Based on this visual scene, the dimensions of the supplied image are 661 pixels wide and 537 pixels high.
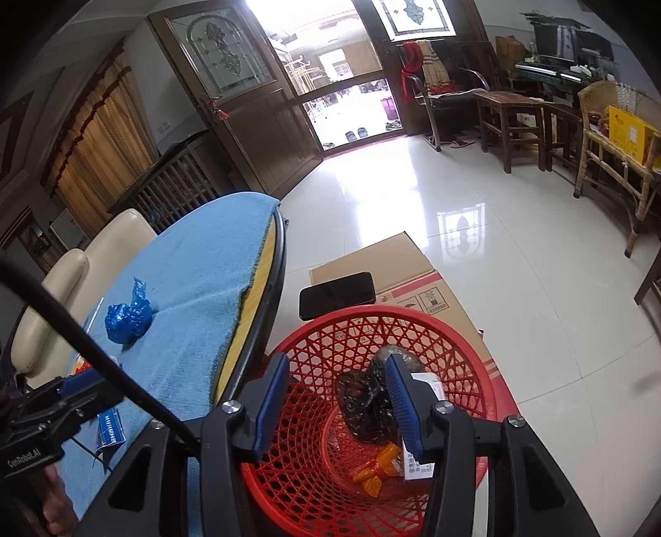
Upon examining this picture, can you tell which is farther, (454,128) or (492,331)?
(454,128)

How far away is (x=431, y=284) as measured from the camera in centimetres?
42.0

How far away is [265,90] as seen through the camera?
5.154 ft

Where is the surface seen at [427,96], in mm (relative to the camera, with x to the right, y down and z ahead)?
(661, -1384, 1319)

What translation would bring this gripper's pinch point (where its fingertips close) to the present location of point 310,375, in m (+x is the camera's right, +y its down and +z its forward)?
(-0.030, 0.064, 0.161)

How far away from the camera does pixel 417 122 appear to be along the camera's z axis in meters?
1.958

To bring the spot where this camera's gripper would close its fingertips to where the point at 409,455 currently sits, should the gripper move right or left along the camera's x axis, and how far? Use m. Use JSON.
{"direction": "right", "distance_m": 0.062}

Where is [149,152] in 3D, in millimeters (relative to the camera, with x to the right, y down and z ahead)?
(-2150, -1615, 2024)

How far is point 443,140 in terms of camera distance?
174.3 centimetres

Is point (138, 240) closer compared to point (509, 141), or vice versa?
point (138, 240)

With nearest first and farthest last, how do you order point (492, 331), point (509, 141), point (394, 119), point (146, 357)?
point (146, 357) → point (492, 331) → point (509, 141) → point (394, 119)

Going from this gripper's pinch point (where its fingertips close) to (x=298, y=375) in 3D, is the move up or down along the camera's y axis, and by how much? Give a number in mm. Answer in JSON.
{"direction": "down", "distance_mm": 66}

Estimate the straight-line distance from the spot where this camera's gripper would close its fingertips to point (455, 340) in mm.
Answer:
136

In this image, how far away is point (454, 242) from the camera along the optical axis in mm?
1037

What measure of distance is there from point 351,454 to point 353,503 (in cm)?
7.1

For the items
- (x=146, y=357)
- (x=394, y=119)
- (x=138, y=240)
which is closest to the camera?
(x=146, y=357)

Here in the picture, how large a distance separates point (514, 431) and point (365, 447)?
262 millimetres

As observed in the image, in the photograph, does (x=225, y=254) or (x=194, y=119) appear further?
(x=194, y=119)

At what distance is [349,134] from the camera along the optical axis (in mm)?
2581

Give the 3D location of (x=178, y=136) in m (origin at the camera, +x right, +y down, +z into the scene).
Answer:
(-1.700, -1.680, 1.982)

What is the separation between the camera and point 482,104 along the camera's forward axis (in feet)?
3.668

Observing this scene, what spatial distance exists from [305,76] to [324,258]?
2077 mm

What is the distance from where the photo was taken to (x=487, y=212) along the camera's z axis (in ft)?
3.522

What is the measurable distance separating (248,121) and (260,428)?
2.101 m

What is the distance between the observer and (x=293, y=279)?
4.234 feet

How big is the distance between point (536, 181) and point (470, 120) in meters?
1.100

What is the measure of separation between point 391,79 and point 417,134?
0.640 m
